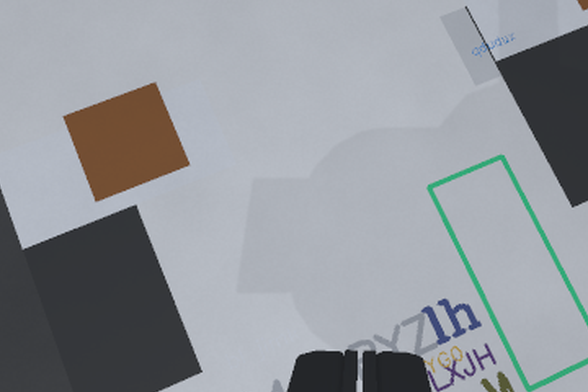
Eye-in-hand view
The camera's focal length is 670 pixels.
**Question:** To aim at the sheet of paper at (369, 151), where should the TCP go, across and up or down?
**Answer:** 0.2 centimetres right, then 0.5 centimetres up.

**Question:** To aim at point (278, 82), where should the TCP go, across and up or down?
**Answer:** 2.3 centimetres left, then 2.1 centimetres up.

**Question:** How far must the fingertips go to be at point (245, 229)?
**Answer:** 7.9 centimetres.

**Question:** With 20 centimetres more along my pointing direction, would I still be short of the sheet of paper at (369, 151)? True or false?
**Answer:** False.

